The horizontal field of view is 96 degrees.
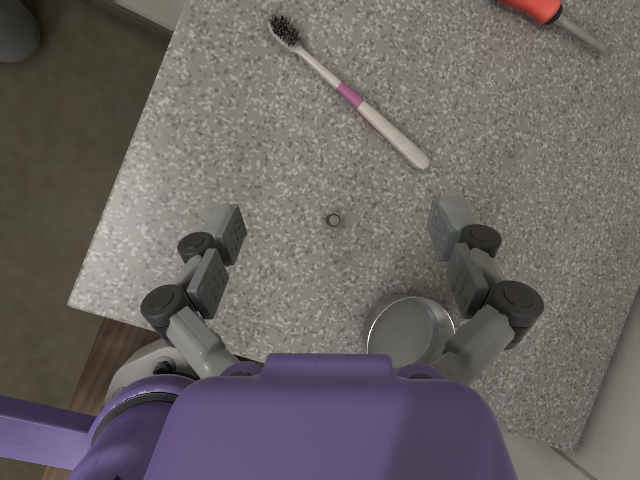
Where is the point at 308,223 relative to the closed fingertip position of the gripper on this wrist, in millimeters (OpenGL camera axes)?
(-17, 4, -134)

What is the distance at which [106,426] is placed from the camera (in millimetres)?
262

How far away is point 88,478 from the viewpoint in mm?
205

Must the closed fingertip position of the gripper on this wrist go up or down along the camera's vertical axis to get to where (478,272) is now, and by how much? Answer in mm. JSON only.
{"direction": "down", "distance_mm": 21}

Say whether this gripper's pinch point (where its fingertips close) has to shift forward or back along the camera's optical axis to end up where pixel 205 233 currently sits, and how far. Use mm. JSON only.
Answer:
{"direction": "back", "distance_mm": 18}

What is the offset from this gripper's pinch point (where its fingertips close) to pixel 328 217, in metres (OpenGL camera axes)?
(0.001, 0.009, -0.129)

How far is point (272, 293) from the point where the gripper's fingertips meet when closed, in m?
0.153

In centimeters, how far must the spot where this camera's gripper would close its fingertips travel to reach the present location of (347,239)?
14.3

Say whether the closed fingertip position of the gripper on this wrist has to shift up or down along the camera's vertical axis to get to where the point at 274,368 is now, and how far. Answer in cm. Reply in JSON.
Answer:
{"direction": "down", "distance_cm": 3.9}

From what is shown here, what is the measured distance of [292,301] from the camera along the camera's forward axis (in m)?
0.266

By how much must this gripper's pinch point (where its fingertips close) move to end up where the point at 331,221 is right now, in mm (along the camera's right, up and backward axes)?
(4, 5, -127)

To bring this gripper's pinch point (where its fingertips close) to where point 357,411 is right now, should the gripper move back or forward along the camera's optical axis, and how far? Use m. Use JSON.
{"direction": "back", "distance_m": 0.078}

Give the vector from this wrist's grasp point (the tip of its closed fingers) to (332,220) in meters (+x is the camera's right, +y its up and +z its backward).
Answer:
(0.005, 0.006, -0.128)

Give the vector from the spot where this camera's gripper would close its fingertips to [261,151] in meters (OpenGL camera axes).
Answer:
(-0.057, 0.065, -0.122)

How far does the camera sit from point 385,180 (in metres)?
0.274

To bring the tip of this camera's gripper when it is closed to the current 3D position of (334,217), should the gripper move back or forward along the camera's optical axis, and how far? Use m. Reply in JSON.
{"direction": "forward", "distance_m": 0.128}

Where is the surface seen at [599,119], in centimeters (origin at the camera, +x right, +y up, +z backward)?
(30.1, 13.0, -31.4)
